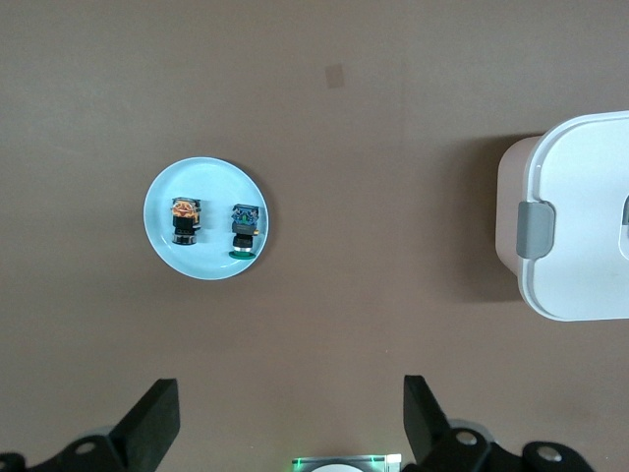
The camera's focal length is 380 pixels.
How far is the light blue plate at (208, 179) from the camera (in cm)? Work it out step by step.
Real size ≈ 18.3 cm
Edges: (206, 157), (206, 279)
Size in pixels = 279 − 157 = 122 px
Distance = focal length × real size ÷ size in pixels = 380 × 18.3 ÷ 122 = 57.0 cm
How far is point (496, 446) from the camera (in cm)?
10.5
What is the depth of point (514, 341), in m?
0.626
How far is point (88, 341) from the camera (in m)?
0.633
